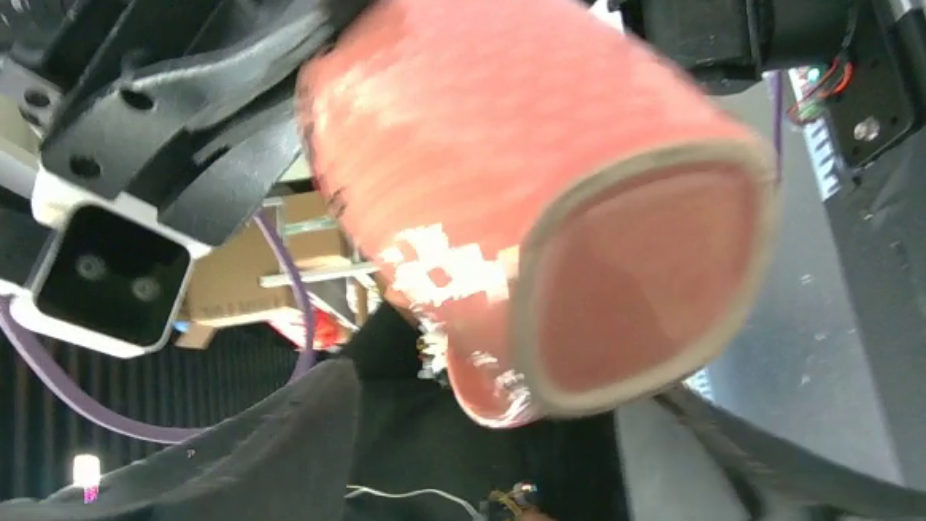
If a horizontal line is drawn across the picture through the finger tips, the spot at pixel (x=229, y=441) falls below it.
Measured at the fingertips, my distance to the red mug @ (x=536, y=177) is 77 mm.
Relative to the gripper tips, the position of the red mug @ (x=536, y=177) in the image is higher.
